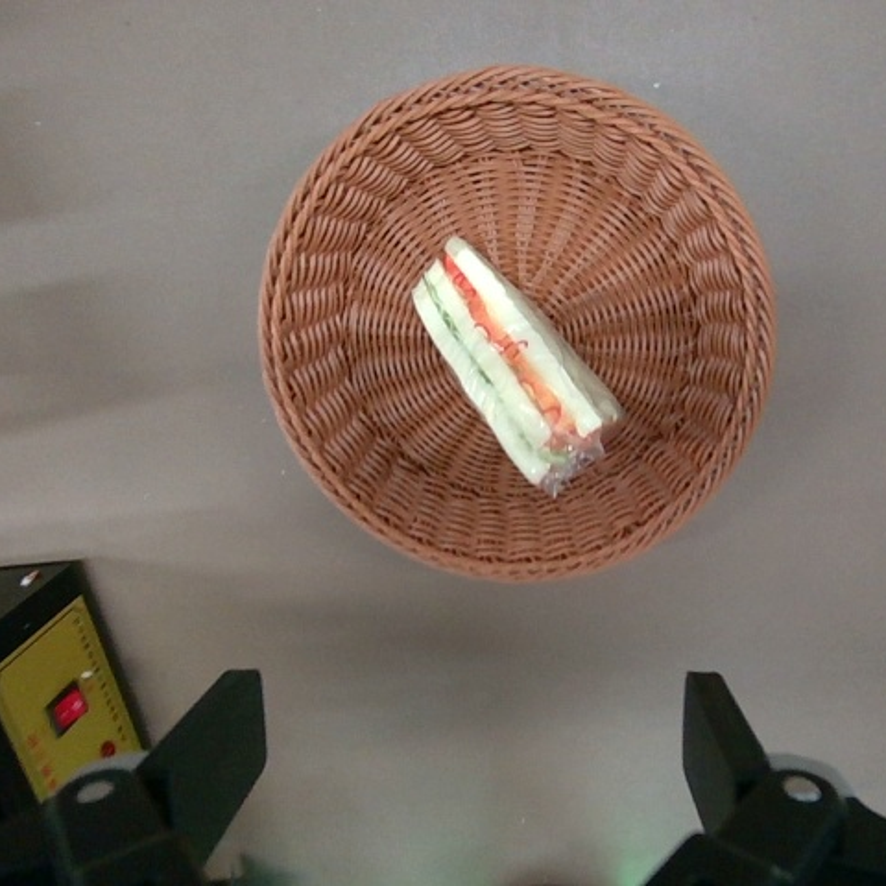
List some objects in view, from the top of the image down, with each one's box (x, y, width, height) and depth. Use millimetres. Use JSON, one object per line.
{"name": "brown wicker basket", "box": [260, 66, 515, 515], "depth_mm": 422}
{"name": "wrapped sandwich", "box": [413, 238, 209, 259], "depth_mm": 353}

